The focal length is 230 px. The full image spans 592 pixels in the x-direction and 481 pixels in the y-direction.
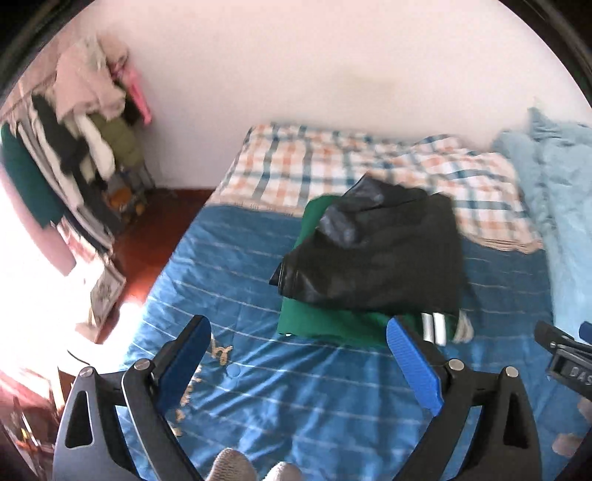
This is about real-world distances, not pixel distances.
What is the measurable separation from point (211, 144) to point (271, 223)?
0.838 metres

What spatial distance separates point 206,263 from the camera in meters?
0.538

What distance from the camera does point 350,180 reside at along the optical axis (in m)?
0.684

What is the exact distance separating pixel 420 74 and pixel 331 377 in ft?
3.278

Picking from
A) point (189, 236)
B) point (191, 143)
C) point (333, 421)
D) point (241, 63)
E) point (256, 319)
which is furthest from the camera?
point (191, 143)

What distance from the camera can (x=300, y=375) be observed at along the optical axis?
376 mm

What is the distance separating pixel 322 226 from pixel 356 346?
238mm

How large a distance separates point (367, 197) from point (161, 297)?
0.517 meters

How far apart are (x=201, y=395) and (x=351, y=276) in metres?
0.371

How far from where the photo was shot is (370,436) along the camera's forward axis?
0.947ft

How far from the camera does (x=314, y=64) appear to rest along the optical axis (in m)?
0.664

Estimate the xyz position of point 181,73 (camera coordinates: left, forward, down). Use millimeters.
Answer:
(574, 763, -878)

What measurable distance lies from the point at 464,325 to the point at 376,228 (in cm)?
24.2

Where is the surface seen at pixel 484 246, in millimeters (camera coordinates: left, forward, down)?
(-530, 474, -6)

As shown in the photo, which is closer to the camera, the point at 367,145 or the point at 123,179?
the point at 367,145

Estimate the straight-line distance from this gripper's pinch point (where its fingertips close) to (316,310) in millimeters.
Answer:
229

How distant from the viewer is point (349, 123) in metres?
0.844

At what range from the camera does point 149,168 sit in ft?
4.596

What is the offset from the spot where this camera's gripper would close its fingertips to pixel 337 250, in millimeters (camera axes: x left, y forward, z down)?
(-67, 236, -33)

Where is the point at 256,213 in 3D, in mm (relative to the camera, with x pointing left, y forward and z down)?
(112, 630, -102)

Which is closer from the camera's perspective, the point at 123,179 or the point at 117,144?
the point at 117,144

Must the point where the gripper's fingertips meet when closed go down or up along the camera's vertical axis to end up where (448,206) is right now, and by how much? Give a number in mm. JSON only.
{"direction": "up", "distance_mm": 113}

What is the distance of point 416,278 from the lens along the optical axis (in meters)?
0.308

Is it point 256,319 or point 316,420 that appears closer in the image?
point 316,420

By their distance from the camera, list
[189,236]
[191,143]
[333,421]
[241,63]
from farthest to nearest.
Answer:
[191,143] > [241,63] > [189,236] > [333,421]

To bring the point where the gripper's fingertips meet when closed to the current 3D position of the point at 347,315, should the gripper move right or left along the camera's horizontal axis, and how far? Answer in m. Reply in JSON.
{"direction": "right", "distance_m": 0.078}

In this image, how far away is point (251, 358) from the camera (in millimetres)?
401
